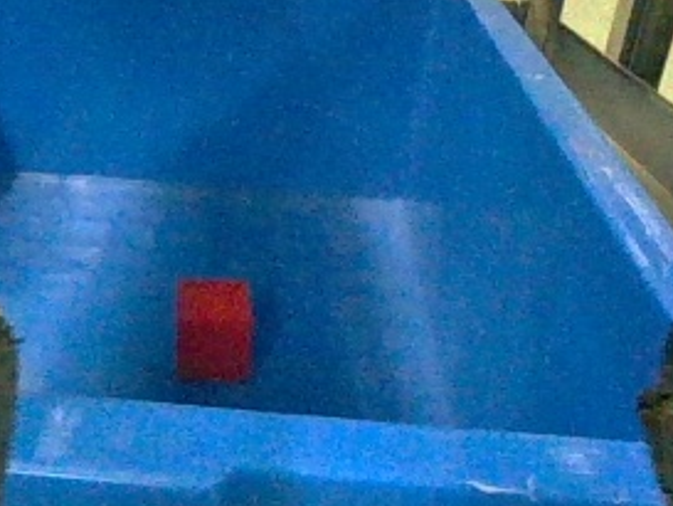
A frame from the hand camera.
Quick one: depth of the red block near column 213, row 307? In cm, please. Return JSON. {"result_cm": 47.1}
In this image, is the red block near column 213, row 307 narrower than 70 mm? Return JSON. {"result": true}
